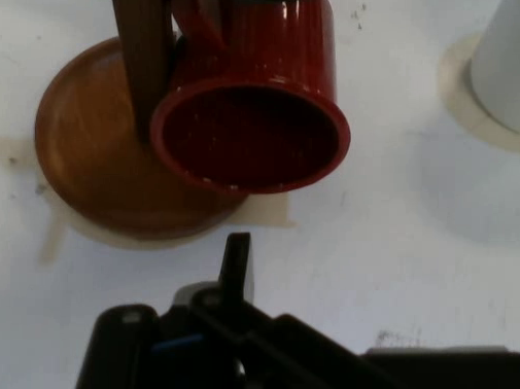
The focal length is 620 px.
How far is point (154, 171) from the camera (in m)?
0.377
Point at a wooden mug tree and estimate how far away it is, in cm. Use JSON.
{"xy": [96, 157], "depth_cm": 37.9}
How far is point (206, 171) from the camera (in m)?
0.347
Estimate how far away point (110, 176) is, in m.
0.374
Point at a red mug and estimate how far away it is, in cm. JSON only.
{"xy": [249, 121], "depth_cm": 37.0}
